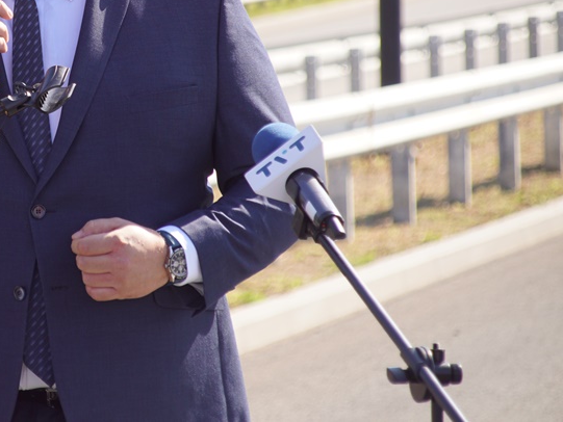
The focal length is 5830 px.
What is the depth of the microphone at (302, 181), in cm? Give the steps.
Edge pixels: (274, 122), (306, 239)
Physical span parallel to the image plane ≈ 15.9 cm
Span in the image = √((306 − 274)² + (239 − 122)²) = 121 px
Distance from the camera = focal length × physical span / span in the image = 5830 × 15.9 / 121 = 766.1 cm
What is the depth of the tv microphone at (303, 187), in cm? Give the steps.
Edge pixels: (274, 122), (306, 239)
Physical span parallel to the image plane ≈ 15.9 cm
Span in the image = √((306 − 274)² + (239 − 122)²) = 121 px
Distance from the camera = focal length × physical span / span in the image = 5830 × 15.9 / 121 = 766.1 cm
